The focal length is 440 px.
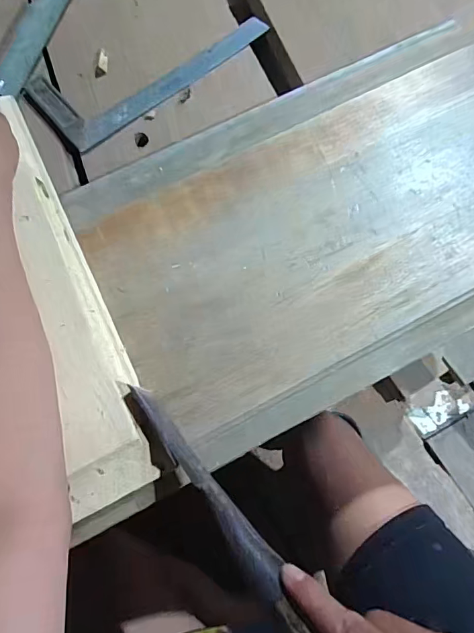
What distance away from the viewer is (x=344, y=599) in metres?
0.42

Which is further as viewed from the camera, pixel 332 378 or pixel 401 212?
pixel 401 212

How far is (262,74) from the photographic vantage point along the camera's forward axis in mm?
467

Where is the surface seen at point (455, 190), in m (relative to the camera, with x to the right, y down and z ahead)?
(0.188, -0.108, 0.379)

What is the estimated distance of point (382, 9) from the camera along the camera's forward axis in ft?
1.64

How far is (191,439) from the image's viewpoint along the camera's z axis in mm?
311

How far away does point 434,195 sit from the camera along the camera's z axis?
37.7 cm

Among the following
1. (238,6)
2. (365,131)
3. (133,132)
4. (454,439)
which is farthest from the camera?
(454,439)

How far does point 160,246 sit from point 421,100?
278mm

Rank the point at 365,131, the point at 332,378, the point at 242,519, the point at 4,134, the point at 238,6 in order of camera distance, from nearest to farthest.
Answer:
the point at 242,519, the point at 332,378, the point at 4,134, the point at 365,131, the point at 238,6

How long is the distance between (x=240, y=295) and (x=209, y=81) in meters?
0.26

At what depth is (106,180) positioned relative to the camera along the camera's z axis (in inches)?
16.20

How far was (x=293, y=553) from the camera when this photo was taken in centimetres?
45.4

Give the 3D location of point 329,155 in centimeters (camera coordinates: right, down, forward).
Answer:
(8.3, -14.4, 39.4)

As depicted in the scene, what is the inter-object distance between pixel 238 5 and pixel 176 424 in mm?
537

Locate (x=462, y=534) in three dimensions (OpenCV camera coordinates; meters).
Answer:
(0.470, 0.455, 0.919)

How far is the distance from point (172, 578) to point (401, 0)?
717 millimetres

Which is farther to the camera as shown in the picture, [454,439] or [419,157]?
[454,439]

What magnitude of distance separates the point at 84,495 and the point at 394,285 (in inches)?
10.86

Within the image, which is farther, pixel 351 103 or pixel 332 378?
pixel 351 103

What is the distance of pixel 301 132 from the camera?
0.40 m

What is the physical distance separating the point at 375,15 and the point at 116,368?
19.06 inches

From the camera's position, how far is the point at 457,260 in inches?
13.97
